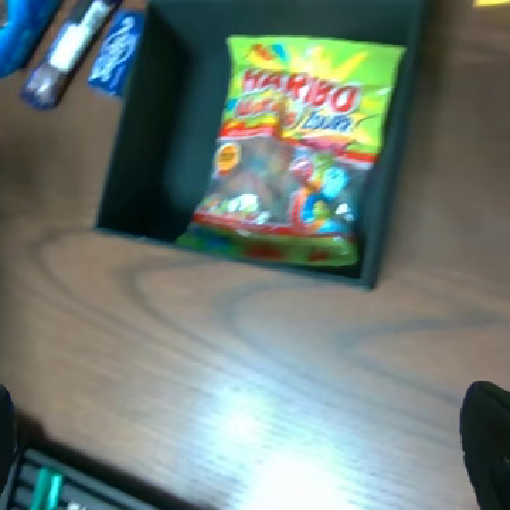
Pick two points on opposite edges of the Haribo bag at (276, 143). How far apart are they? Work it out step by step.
True size ≈ 12.3 cm
Edge pixels: (220, 131), (371, 164)
Apparent size = sqrt((371 - 220)^2 + (164 - 131)^2) = 155 px
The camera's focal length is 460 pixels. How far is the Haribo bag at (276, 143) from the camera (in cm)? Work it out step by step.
Distance = focal length * true size / apparent size = 460 * 12.3 / 155 = 36.5 cm
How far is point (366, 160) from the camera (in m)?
0.34
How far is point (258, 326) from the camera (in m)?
0.37
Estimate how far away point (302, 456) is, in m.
0.35
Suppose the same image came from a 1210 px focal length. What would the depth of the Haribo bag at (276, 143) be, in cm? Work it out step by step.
Distance = focal length * true size / apparent size = 1210 * 12.3 / 155 = 96.0 cm
